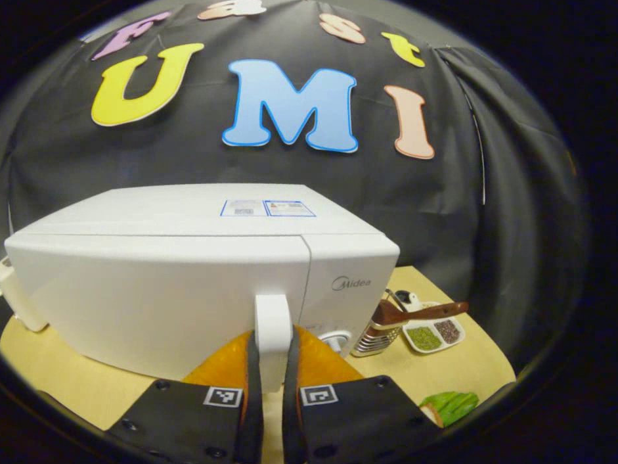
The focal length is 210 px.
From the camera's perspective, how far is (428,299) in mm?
517

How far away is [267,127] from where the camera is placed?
454mm

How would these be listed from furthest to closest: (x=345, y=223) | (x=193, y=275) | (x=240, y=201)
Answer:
(x=240, y=201) → (x=345, y=223) → (x=193, y=275)

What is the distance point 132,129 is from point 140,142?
0.184ft

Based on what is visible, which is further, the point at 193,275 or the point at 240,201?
the point at 240,201

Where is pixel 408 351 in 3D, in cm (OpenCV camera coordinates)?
(22.9, 28.1, 34.1)

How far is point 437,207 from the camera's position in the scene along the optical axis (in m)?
0.66

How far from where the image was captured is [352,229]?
177 mm

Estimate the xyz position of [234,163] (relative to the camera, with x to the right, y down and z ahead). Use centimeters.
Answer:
(-17.4, -18.8, 45.7)

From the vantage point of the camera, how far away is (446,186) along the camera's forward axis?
2.109 ft

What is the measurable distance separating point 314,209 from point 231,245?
0.12m

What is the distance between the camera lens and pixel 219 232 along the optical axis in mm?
138

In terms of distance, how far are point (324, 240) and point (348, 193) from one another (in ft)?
1.49

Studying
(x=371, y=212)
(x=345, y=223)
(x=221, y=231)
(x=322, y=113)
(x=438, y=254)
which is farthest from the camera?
(x=438, y=254)

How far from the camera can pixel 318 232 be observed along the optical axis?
0.530 feet

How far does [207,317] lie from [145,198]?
20.0 cm

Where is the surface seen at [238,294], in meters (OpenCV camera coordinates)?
(-0.046, 0.047, 0.128)

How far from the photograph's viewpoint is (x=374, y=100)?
0.49m

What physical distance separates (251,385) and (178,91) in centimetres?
62.8

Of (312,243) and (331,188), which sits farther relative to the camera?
(331,188)

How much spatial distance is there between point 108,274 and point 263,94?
1.756ft

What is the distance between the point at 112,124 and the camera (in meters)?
0.29

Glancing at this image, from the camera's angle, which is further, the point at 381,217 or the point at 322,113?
the point at 381,217
